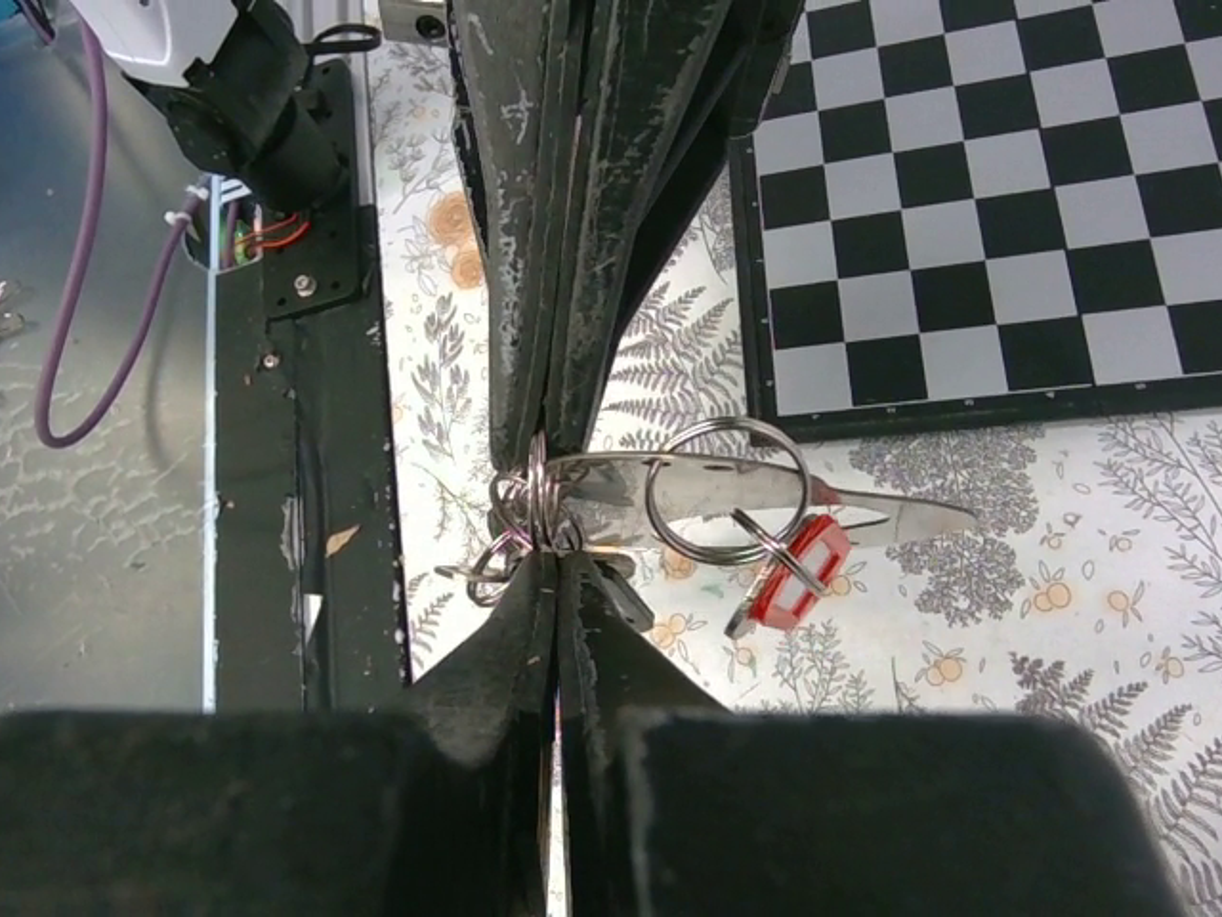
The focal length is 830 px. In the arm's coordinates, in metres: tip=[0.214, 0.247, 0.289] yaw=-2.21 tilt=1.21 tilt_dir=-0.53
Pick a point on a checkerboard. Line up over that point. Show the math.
Checkerboard: at (1053, 176)
Going straight down, the gripper lands at: (719, 680)
Gap right in the picture: about 0.184 m
Gap up in the picture: about 0.240 m
Picture right, in the arm's axes = (cos(yaw), sin(yaw)) = (cos(-2.21), sin(-2.21)) = (-0.597, -0.803)
Picture up, in the arm's axes = (-sin(yaw), cos(yaw)) = (0.803, -0.597)
Move = gap right * picture right + gap up * picture up = 0.184 * (-0.597, -0.803) + 0.240 * (0.803, -0.597) = (0.083, -0.291) m
Target = tip + move = (0.214, 0.247) + (0.083, -0.291) = (0.297, -0.044) m
Length of the move = sqrt(0.083^2 + (-0.291)^2) = 0.303 m
Lined up already (within 0.02 m)? 0.303 >= 0.02, so no
